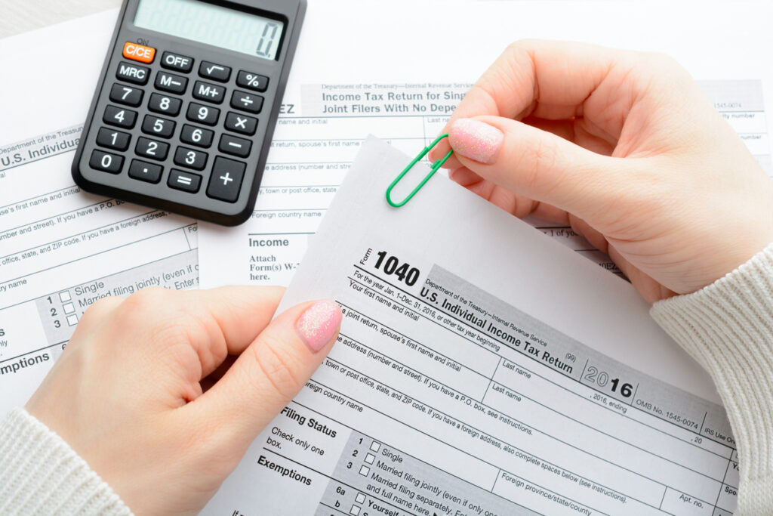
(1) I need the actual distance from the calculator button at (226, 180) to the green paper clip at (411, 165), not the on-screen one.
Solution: 6.9 centimetres
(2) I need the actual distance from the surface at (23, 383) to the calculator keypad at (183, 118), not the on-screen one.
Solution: 10.4 centimetres
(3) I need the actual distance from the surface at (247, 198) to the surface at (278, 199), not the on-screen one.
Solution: 1.3 centimetres
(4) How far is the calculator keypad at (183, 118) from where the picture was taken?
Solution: 29.2 centimetres
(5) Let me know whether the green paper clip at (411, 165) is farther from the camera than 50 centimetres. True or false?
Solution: false
